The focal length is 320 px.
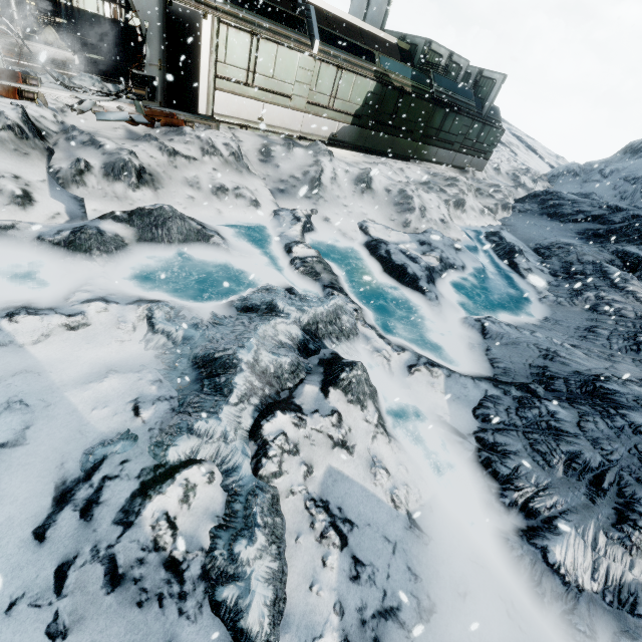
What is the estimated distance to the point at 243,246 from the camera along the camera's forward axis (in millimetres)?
7586

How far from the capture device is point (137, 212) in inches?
257

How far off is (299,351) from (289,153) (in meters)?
8.99

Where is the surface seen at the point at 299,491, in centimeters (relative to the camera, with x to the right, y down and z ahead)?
(-23, 180, 340)

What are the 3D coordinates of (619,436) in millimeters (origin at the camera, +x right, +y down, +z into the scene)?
(4282, 1662, 4605)

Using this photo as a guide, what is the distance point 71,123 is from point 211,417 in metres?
9.18

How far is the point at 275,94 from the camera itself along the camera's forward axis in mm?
12031

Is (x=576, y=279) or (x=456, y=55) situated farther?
(x=456, y=55)

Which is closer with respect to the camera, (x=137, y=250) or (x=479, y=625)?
(x=479, y=625)

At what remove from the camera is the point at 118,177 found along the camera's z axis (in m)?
7.09

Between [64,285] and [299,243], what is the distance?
4.64 metres

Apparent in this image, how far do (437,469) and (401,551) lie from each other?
1537 mm

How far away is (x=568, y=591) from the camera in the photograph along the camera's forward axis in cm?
358

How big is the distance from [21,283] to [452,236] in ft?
41.2

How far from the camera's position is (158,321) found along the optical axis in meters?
4.80

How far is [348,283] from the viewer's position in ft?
25.8

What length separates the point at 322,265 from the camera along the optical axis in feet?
24.3

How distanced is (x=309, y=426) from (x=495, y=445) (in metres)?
2.92

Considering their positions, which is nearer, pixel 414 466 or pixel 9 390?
pixel 9 390

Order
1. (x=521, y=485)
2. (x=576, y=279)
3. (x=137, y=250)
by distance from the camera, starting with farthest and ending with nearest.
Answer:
(x=576, y=279)
(x=137, y=250)
(x=521, y=485)

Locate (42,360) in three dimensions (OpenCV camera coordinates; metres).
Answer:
(-3.42, 0.49, 3.95)

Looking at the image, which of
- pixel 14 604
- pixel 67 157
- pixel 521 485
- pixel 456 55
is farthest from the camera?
pixel 456 55

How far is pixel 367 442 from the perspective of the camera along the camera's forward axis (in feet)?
13.6
